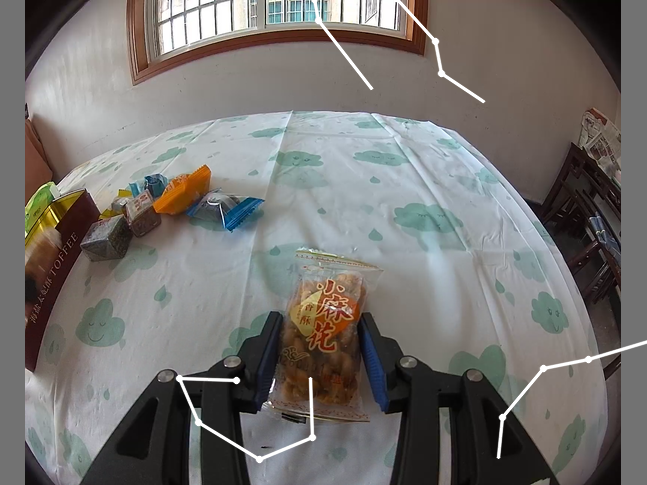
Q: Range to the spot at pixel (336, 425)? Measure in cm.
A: About 9.1 centimetres
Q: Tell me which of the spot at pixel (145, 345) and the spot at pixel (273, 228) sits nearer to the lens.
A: The spot at pixel (145, 345)
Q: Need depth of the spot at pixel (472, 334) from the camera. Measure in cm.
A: About 11.9 centimetres
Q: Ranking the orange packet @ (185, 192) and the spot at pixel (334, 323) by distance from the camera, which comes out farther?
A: The orange packet @ (185, 192)
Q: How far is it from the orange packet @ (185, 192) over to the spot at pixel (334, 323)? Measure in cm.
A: About 17.1 centimetres
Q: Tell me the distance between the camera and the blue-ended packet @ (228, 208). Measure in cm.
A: About 17.2 centimetres
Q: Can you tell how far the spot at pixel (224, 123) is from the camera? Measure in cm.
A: About 38.6 centimetres
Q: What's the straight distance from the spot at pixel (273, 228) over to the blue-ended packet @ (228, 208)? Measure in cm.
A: About 4.1 centimetres
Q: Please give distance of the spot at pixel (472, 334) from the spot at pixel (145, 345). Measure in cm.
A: About 21.5 centimetres
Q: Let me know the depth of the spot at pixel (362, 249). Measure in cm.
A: About 16.5 centimetres
